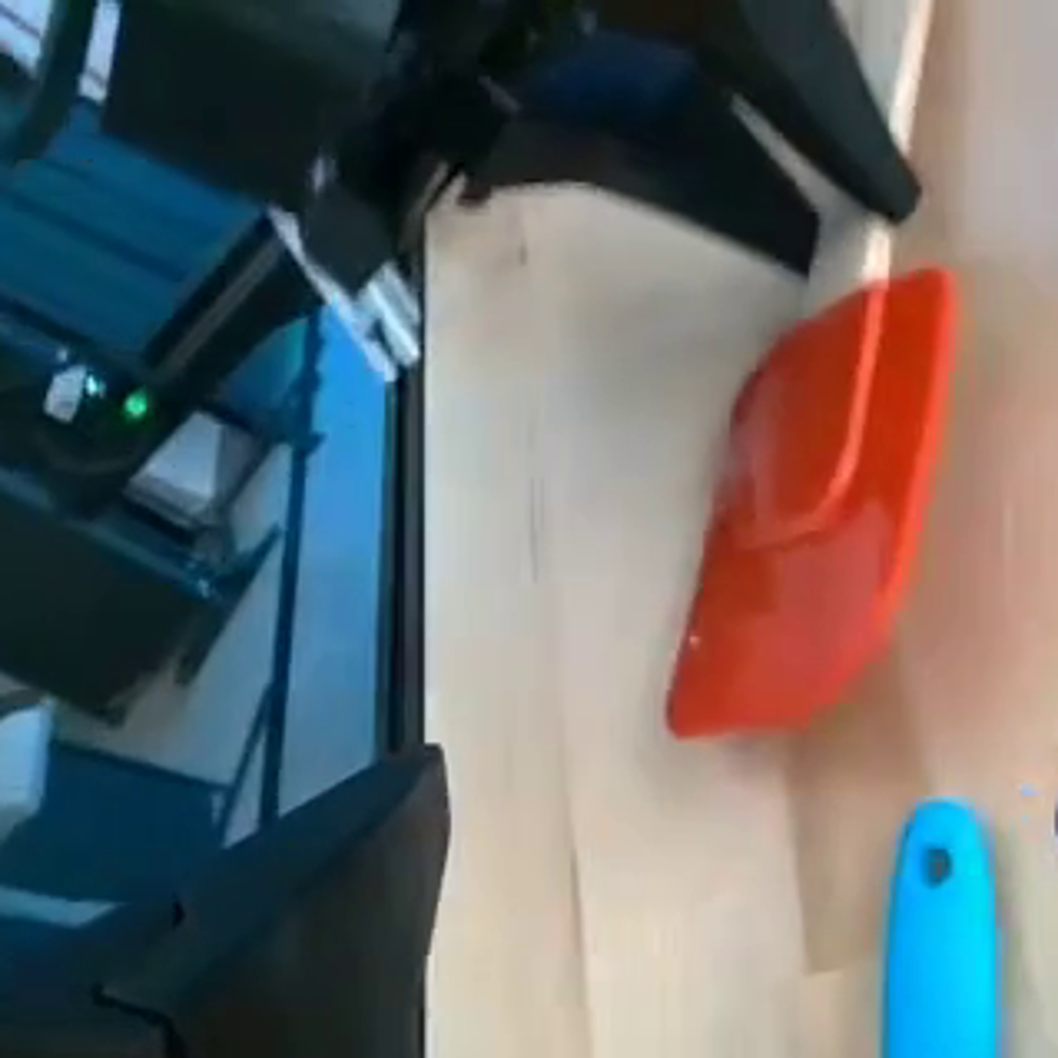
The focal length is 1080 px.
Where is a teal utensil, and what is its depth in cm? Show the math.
Location: (933, 996)
Endpoints: (880, 994), (1003, 994)
Apparent span = 1003 - 880 = 123 px
Physical span ≈ 1.8 cm
Distance = focal length × physical span / apparent span = 1080 × 1.8 / 123 = 15.8 cm
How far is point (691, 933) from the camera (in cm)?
20.1
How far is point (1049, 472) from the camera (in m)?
0.19
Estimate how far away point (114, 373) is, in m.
0.53
